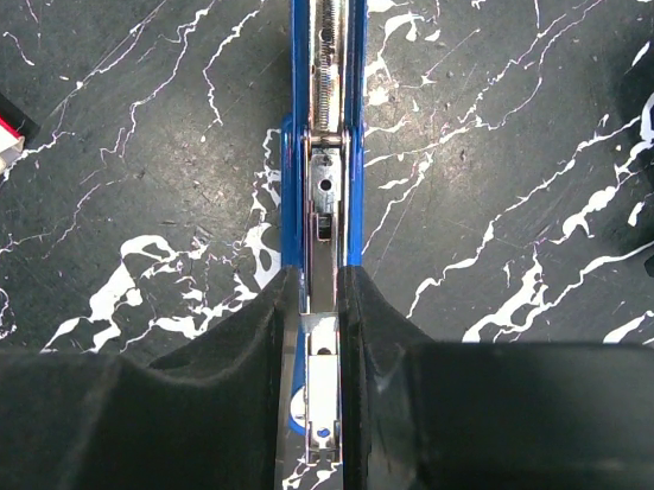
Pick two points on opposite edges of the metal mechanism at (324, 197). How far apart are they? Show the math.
Actual size ≈ 1.6 cm
Edge pixels: (303, 197), (348, 198)
Apparent size = √((348 − 303)² + (198 − 197)²) = 45 px
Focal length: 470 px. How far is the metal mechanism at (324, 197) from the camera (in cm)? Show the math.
Distance from the camera = focal length × actual size / apparent size = 470 × 1.6 / 45 = 16.7 cm
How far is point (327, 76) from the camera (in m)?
0.155
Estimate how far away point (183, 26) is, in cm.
16.8
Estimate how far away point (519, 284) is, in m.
0.216
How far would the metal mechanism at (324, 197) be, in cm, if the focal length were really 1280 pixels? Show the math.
Distance from the camera = focal length × actual size / apparent size = 1280 × 1.6 / 45 = 45.5 cm
